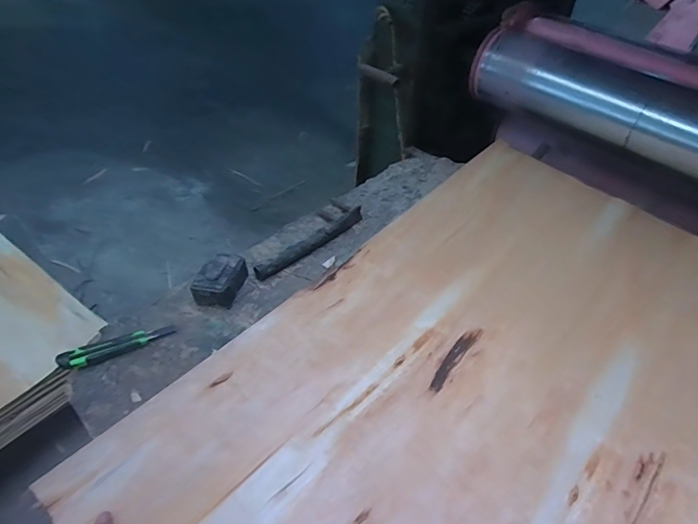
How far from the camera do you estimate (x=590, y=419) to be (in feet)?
2.20

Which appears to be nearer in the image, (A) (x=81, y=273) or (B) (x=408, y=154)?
(B) (x=408, y=154)

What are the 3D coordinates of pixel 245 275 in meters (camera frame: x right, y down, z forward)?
(-0.222, 0.029, 0.979)

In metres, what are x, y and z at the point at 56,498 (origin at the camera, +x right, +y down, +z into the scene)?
(-0.384, 0.312, 0.614)

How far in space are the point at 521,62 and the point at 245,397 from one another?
1.11m

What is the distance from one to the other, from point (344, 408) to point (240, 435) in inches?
6.41

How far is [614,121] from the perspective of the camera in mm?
1052

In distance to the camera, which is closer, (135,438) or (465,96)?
(135,438)

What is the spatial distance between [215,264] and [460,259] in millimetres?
518

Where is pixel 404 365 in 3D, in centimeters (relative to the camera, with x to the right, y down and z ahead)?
(9.7, 18.0, 76.1)

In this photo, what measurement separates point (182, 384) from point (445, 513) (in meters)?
0.45

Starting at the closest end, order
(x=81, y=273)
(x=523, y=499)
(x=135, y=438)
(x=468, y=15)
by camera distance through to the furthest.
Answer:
(x=523, y=499) → (x=135, y=438) → (x=468, y=15) → (x=81, y=273)

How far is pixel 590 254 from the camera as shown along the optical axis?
947mm

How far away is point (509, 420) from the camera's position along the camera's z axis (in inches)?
26.36

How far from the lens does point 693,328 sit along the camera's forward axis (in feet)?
2.56

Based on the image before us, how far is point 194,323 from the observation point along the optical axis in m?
0.89

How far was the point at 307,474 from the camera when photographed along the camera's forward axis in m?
0.64

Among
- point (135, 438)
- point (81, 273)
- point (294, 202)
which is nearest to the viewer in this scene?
point (135, 438)

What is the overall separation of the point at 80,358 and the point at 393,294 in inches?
22.47

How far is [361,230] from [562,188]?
54.0cm

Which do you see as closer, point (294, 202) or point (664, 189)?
point (664, 189)

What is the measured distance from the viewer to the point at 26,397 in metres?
1.25

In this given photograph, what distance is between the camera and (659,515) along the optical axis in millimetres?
580
